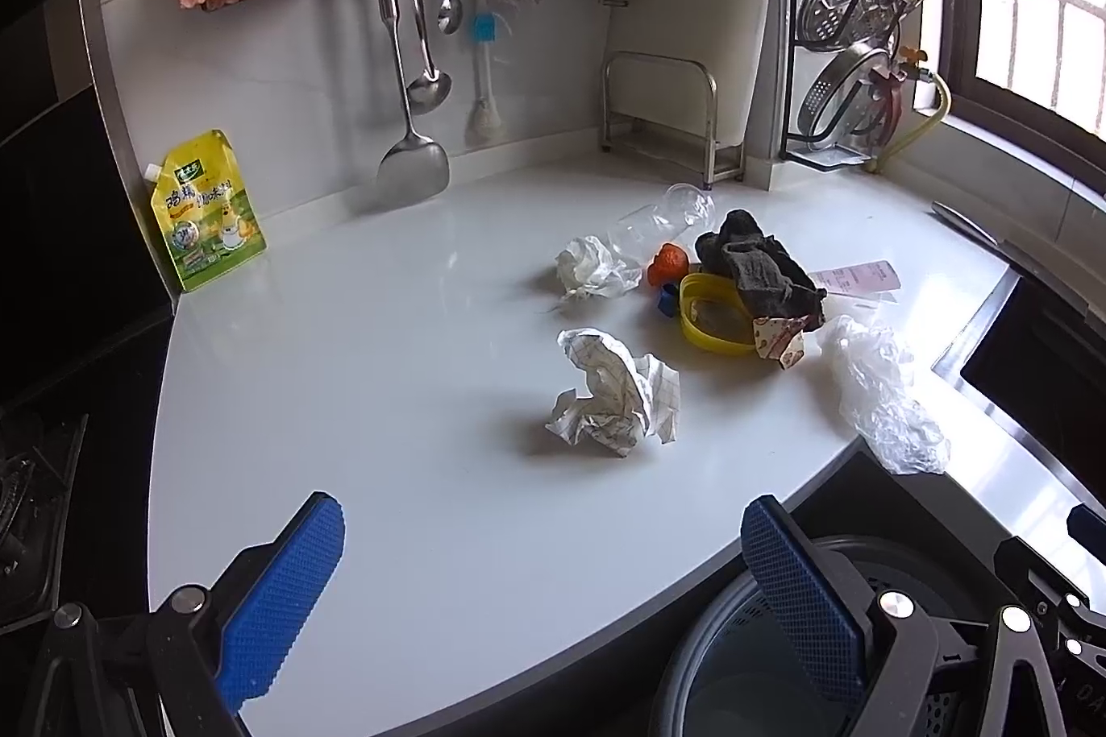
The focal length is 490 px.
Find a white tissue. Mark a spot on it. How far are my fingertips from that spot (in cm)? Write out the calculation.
Where the fingertips would meet: pixel (542, 488), depth: about 13.1 cm
White tissue: pixel (634, 399), depth: about 27.1 cm
Forward = object depth - fingertip depth = 27.1 - 13.1 = 14.0 cm
Right of the fingertips: about 5.1 cm
Down from the fingertips: about -1.2 cm
Straight-line distance = sqrt(forward^2 + right^2 + down^2) = sqrt(14.0^2 + 5.1^2 + (-1.2)^2) = 14.9 cm
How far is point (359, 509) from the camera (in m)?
0.269
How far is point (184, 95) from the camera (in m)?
0.412
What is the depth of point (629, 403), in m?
0.272
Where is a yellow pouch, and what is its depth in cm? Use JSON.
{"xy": [201, 204], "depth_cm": 48.2}
